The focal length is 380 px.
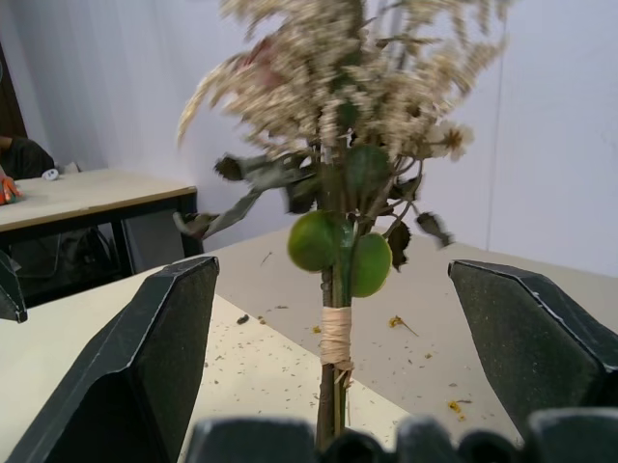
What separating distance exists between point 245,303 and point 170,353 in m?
0.477

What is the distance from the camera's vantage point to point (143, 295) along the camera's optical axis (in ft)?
0.235

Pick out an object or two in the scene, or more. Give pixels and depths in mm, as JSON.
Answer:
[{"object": "tied stems", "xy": [337, 338], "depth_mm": 120}]

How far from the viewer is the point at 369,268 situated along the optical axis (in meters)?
0.143

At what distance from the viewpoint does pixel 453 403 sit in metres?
0.325

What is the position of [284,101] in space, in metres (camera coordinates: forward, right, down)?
(0.123, -0.007, -0.042)

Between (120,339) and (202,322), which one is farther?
(202,322)

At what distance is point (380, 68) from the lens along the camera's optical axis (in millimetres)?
126

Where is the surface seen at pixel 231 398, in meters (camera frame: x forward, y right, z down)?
(0.351, -0.068, 0.156)

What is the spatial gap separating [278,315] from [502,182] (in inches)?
16.57

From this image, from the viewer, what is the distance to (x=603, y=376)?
0.194 ft

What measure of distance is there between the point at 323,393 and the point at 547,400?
0.065 m

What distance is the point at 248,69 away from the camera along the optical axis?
12.7 cm

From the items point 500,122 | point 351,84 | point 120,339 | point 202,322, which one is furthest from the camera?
point 500,122

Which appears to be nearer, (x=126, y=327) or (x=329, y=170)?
(x=126, y=327)

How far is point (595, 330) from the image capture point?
6.4 centimetres

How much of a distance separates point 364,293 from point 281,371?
273mm

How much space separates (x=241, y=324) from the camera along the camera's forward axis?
482 millimetres
